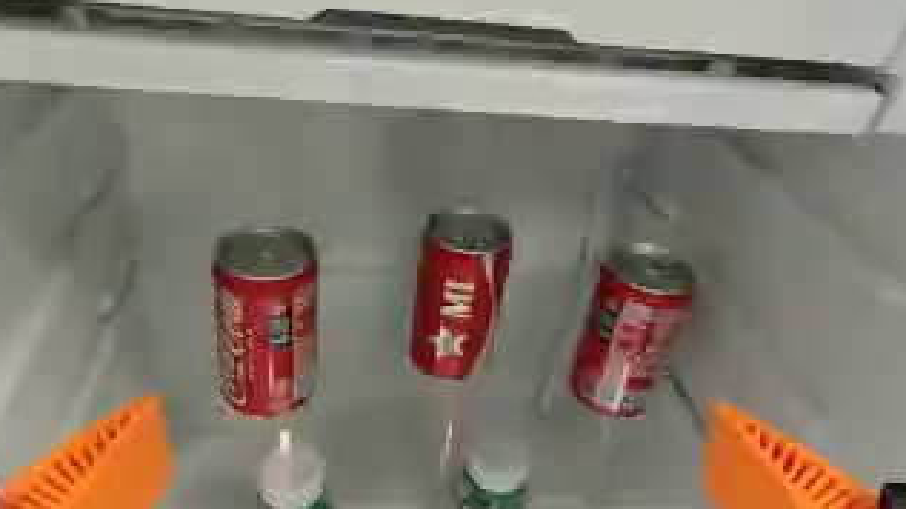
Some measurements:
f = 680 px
<question>would the red can at (261, 264) be more than 3 cm across</question>
<answer>Yes.</answer>
<question>What is the maximum extent of the red can at (261, 264)? Answer in a sentence.</question>
<answer>End to end, the red can at (261, 264) spans about 11.2 cm.</answer>
<question>What's the depth of the red can at (261, 264) in this frame? Answer in a sentence.</question>
<answer>The red can at (261, 264) is at a depth of 36.6 cm.</answer>
